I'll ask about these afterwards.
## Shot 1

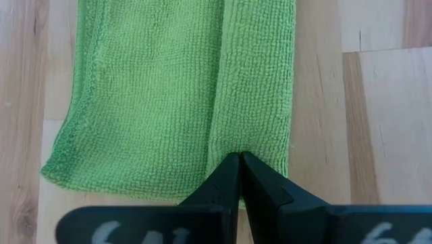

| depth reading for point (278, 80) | 4.1 inches. |
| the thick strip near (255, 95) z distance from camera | 4.1 inches. |
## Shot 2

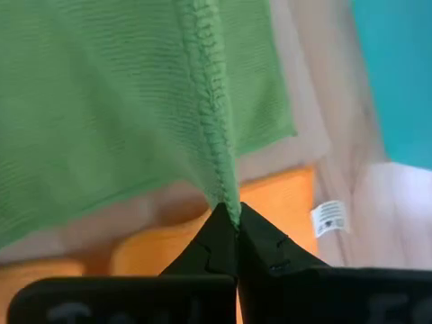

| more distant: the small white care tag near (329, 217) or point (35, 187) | The small white care tag near (329, 217). |
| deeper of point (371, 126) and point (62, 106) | Point (371, 126). |
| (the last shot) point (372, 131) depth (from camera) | 9.2 inches. |
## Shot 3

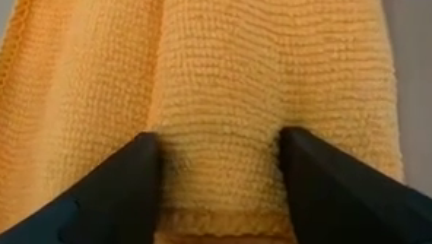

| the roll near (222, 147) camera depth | 4.1 inches. |
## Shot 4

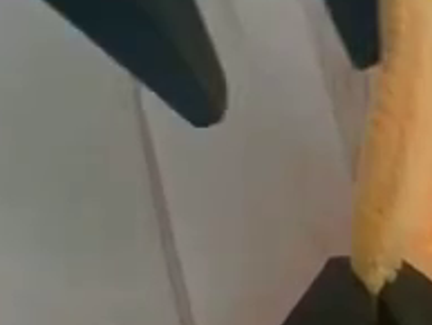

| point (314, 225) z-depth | 6.6 inches. |
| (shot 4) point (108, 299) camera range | 6.5 inches. |
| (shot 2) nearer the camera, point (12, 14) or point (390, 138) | Point (12, 14). |
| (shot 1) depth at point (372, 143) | 4.1 inches. |
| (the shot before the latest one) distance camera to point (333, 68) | 4.2 inches. |
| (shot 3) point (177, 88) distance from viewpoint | 4.1 inches. |
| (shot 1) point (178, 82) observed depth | 4.6 inches. |
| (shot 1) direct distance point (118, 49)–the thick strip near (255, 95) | 3.2 inches. |
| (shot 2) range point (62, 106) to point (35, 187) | 1.5 inches. |
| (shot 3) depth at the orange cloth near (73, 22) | 4.7 inches. |
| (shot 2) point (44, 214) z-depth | 4.9 inches. |
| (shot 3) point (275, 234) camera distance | 4.1 inches. |
